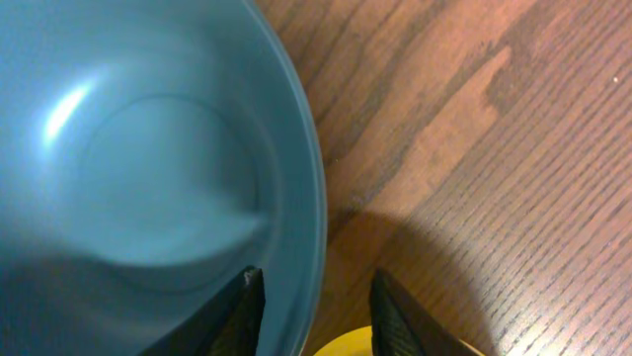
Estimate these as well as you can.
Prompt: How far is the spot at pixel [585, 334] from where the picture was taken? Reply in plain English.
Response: 12.2 cm.

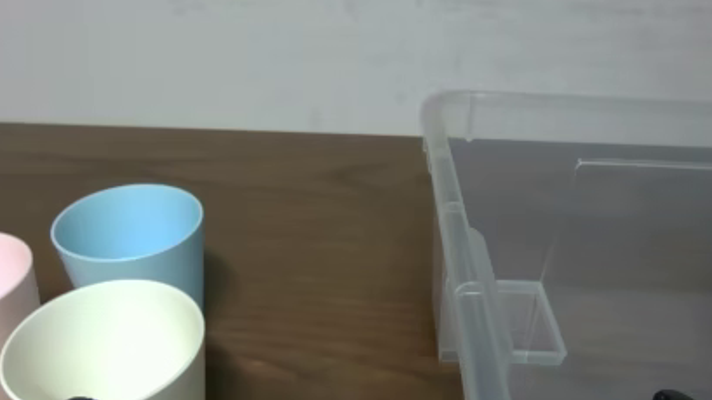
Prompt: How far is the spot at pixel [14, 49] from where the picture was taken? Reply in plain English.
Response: 57.4 cm.

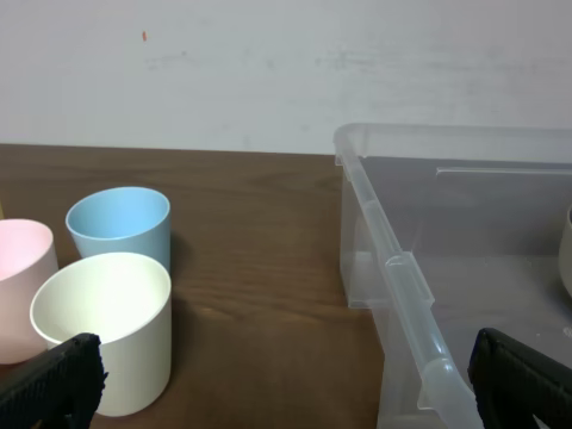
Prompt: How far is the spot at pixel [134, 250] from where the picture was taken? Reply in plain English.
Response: 27.9 cm.

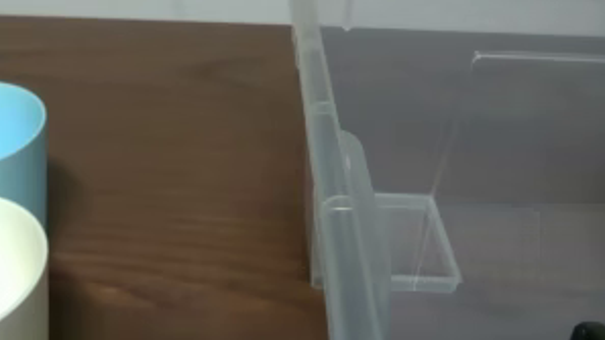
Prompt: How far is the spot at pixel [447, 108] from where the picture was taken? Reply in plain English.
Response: 36.1 cm.

